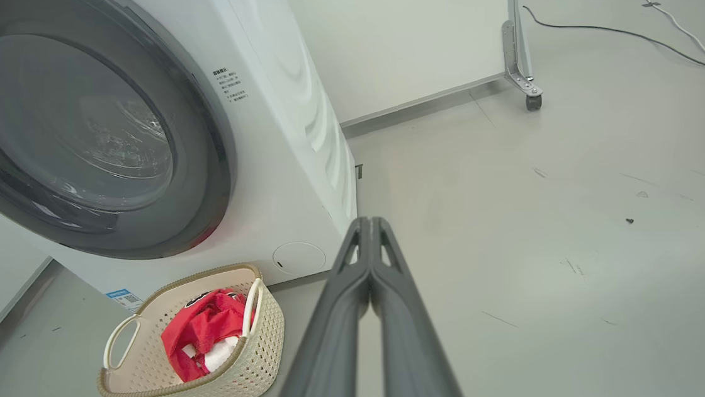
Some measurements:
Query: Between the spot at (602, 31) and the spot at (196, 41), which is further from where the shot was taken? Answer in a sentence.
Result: Seen from the camera, of the spot at (196, 41) and the spot at (602, 31) the further one is the spot at (602, 31).
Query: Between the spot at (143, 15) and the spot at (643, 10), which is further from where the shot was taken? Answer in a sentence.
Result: Seen from the camera, of the spot at (643, 10) and the spot at (143, 15) the further one is the spot at (643, 10).
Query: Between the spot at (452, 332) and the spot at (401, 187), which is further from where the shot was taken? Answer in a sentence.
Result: Seen from the camera, of the spot at (401, 187) and the spot at (452, 332) the further one is the spot at (401, 187).
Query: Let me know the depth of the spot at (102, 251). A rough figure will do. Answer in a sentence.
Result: The scene depth at the spot at (102, 251) is 55 cm.
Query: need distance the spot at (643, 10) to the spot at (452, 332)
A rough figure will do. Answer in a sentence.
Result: As the crow flies, the spot at (643, 10) to the spot at (452, 332) is 145 cm.
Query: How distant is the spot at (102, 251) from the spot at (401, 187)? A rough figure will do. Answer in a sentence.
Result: Going straight from the spot at (401, 187) to the spot at (102, 251) covers 67 cm.
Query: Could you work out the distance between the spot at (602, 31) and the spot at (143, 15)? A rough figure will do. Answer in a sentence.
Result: The Euclidean distance from the spot at (602, 31) to the spot at (143, 15) measures 144 cm.
